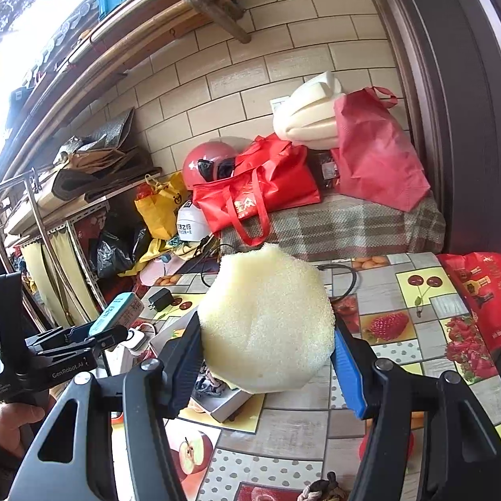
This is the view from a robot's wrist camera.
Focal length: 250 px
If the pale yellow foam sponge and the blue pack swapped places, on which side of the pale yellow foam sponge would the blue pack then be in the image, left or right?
Right.

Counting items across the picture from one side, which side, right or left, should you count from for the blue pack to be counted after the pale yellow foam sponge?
Right.

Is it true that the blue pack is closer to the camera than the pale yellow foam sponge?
No.

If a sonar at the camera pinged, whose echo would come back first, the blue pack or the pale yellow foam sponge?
The pale yellow foam sponge.

